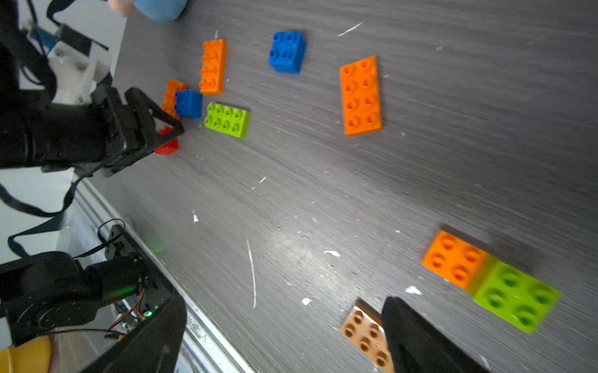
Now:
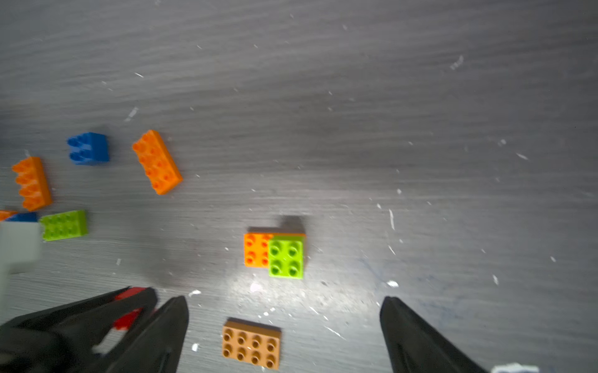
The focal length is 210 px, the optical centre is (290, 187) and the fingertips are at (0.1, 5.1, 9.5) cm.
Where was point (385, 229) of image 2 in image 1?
out of view
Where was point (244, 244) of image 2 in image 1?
[434, 241]
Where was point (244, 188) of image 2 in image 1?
[465, 177]
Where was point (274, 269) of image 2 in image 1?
[494, 301]
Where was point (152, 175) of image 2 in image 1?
[351, 110]
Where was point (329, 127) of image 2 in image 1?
out of view
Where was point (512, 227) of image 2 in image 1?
out of view
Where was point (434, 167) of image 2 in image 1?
out of view
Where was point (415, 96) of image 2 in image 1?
out of view
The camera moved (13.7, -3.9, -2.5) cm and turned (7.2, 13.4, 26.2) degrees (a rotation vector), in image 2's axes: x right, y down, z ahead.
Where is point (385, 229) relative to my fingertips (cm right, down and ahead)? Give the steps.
In image 1: out of view, so can't triangulate
Depth ≈ 19.3 cm
Right of the camera ≈ 8.7 cm
Down from the camera ≈ 3.6 cm
From the fingertips = (right, down, depth) − fingertips = (8.7, 3.6, 19.3) − (0.1, 5.1, 9.5) = (8.6, -1.5, 9.8) cm
If I closed now, would that point be between the fingertips? no
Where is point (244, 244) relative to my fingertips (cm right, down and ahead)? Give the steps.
In image 1: (434, 241)
Lens distortion: small
Without the rotation = (434, 241) rotated by (-7.2, -13.4, -26.2) degrees = (387, 208)
Shift in x = 387 − 244 = 143 px
Pixels from centre = 387 − 290 = 97 px
Depth = (focal length × move right − pixels from centre × move ahead) ÷ shift = (210 × 13.7 − 97 × (-2.5)) ÷ 143 = (2877 − (-242.5)) ÷ 143 = 3119.5 ÷ 143 = 21.8 cm
Right of the camera ≈ -4.7 cm
Down from the camera ≈ 5.5 cm
From the fingertips = (right, down, depth) − fingertips = (-4.7, 5.5, 21.8) − (0.1, 5.1, 9.5) = (-4.8, 0.4, 12.3) cm
If I closed now, would that point be between the fingertips? no
